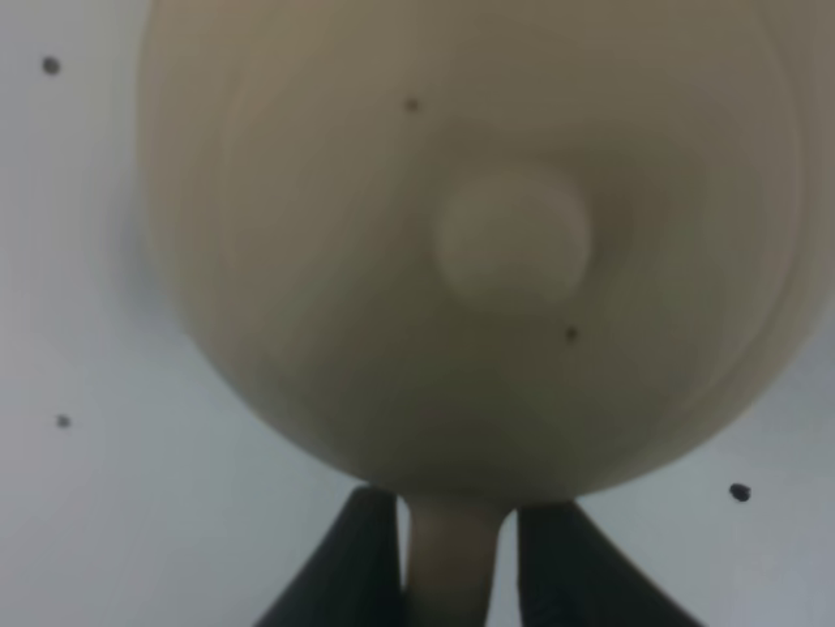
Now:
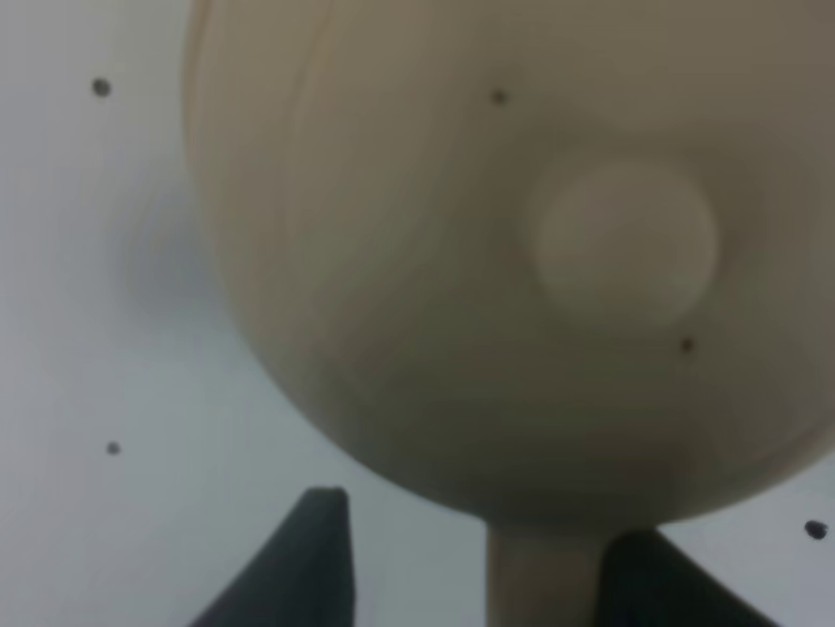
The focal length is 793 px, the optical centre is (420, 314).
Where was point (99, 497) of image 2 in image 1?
[51, 470]
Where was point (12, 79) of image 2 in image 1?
out of view
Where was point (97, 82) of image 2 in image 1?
[47, 60]
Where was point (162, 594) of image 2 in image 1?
[114, 566]
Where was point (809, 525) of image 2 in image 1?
[734, 488]
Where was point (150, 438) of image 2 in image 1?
[101, 411]
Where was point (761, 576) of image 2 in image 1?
[689, 538]
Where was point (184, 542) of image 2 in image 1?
[136, 514]
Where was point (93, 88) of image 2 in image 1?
[44, 66]
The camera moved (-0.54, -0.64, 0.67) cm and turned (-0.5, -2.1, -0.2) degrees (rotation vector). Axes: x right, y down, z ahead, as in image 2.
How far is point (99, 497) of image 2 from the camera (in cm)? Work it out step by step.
Match in image 1: (51, 470)
Lens distortion: small
Corrected for the turn = (51, 470) rotated by (0.5, 2.1, 0.2) degrees = (86, 459)
Parallax in y = 459 - 497 = -38 px
Pixels from centre = 459 - 314 = 145 px
Depth = (focal length * move down - pixels from centre * move ahead) / parallax = (793 * (-0.64) - 145 * 0.67) / (-38) = (-507.52 - 97.15) / (-38) = -604.67 / (-38) = 15.9 cm
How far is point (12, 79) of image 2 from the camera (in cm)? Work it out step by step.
Match in image 1: out of view, so can't triangulate
Depth by eye ~ 13.7 cm
